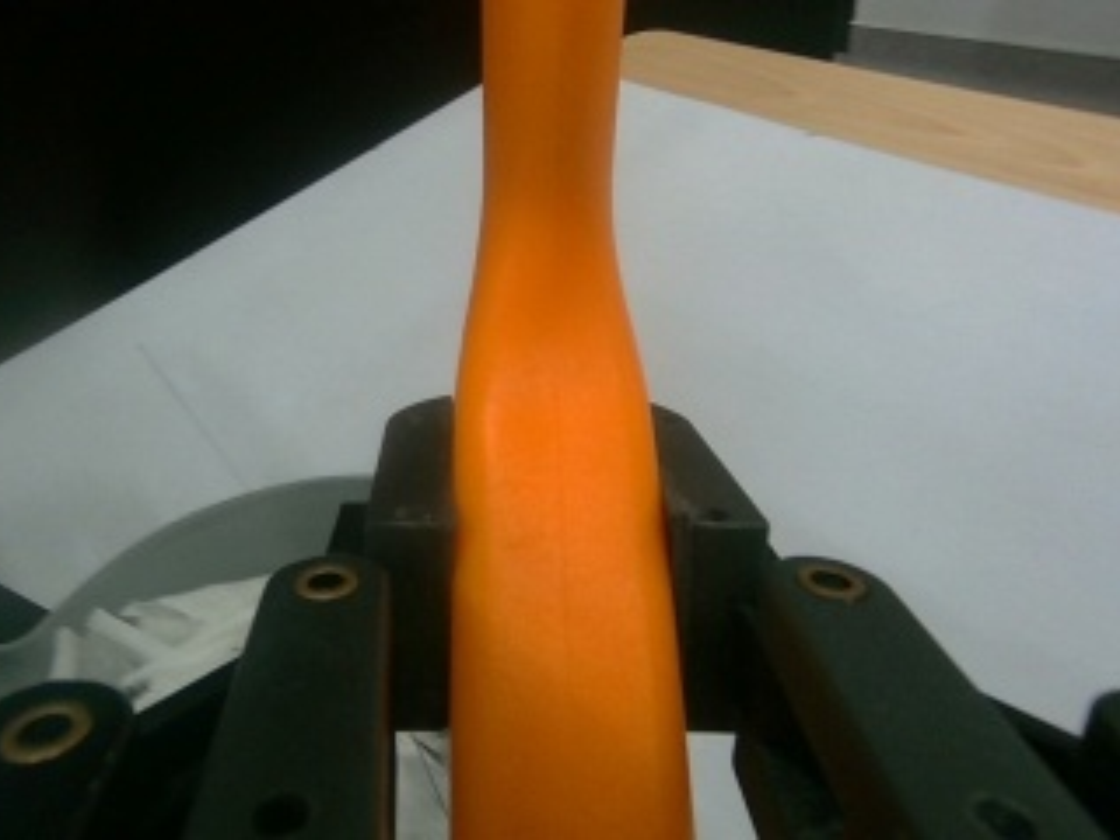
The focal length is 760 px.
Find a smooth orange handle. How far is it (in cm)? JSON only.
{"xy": [565, 680], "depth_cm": 7.1}
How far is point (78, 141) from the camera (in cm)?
39.4
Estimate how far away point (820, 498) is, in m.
0.23
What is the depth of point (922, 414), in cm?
23.8
